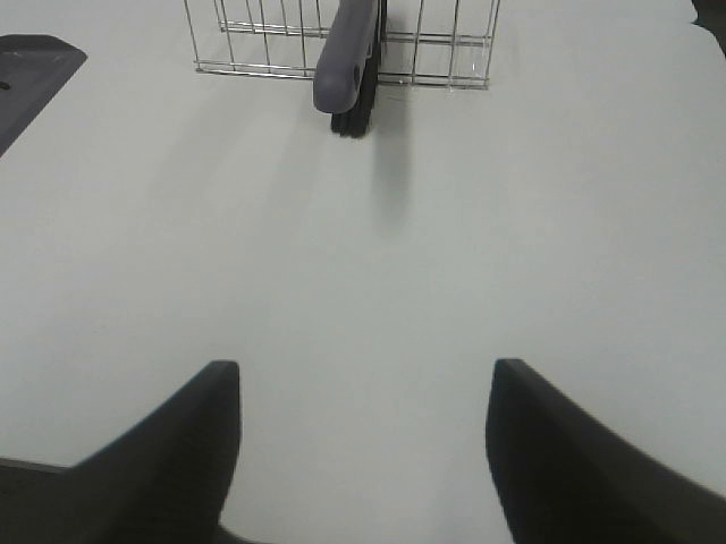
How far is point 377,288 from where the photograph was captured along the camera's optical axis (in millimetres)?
409

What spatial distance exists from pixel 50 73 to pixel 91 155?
0.14 m

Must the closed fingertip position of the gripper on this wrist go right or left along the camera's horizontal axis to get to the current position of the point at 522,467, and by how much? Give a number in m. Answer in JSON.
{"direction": "right", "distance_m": 0.028}

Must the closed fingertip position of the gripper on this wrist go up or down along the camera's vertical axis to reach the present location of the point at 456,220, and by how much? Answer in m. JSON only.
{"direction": "up", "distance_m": 0.057}

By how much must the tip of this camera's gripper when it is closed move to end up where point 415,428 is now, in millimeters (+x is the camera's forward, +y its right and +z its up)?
(223, 32, -75)

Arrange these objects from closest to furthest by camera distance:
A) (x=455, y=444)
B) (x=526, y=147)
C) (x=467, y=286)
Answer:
(x=455, y=444) → (x=467, y=286) → (x=526, y=147)

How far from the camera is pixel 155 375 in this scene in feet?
1.20

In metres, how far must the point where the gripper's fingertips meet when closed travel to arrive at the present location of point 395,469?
0.23

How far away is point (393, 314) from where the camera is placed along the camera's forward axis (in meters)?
0.40

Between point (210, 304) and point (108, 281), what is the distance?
79 mm

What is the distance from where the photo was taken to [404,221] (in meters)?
0.45

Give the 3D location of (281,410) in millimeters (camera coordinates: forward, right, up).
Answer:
(351, -50, -98)

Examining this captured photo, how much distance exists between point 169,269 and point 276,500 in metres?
0.19

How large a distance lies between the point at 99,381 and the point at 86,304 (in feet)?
0.21

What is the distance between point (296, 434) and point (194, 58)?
422 millimetres

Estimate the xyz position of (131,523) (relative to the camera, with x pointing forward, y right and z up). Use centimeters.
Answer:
(6.6, -2.7, -3.1)

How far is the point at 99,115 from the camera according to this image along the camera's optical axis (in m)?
0.53

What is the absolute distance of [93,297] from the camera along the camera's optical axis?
40.5 cm

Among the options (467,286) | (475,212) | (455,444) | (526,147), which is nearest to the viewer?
(455,444)

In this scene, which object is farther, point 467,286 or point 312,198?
point 312,198

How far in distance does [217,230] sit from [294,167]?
0.09 m

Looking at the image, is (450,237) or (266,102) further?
(266,102)

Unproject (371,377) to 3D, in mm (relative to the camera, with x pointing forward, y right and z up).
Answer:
(365, 5, -81)

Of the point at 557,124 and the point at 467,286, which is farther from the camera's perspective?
the point at 557,124

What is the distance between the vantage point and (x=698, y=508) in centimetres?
6.7

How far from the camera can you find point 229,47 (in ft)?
1.89

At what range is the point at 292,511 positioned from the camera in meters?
0.32
